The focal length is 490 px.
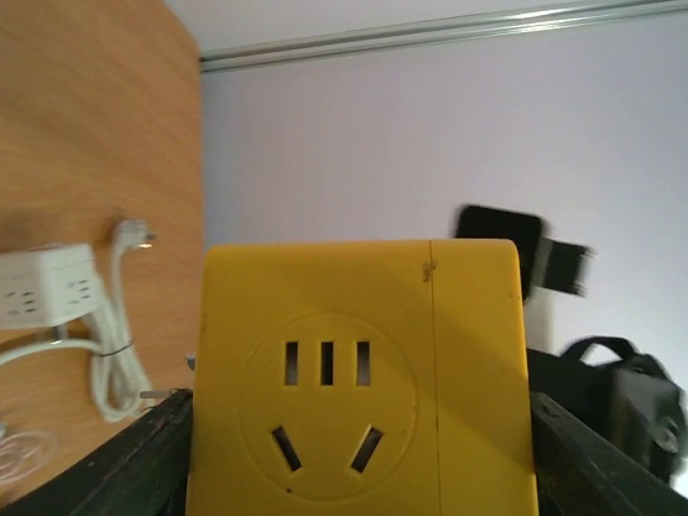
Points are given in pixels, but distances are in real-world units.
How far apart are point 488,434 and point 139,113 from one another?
2.071 feet

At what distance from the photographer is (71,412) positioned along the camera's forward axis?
1.478 feet

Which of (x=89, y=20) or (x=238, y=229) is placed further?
(x=238, y=229)

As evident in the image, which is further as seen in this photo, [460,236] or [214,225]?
[214,225]

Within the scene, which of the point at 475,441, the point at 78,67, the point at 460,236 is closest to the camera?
the point at 475,441

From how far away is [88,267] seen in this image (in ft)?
1.323

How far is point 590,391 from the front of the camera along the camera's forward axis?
18.2 centimetres

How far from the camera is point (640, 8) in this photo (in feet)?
2.441

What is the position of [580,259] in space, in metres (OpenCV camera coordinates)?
(0.102, 0.001, 0.205)

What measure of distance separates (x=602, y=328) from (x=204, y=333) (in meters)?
0.771

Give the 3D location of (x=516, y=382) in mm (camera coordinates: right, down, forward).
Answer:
(31, 22, 85)

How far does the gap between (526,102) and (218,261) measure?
79.3 centimetres

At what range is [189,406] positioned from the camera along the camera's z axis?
91mm

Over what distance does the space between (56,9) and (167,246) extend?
29.4cm

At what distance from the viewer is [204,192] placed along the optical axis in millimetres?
830

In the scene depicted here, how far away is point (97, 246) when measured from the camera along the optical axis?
0.506 m

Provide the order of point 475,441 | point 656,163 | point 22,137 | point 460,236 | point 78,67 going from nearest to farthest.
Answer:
point 475,441, point 460,236, point 22,137, point 78,67, point 656,163

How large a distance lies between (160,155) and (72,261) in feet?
0.991

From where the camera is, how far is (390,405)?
0.085 metres

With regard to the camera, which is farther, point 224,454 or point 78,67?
point 78,67

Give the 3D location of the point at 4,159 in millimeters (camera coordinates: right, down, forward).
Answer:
(-278, -81, 398)

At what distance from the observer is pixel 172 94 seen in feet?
2.304

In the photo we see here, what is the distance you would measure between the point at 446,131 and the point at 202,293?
2.470 ft
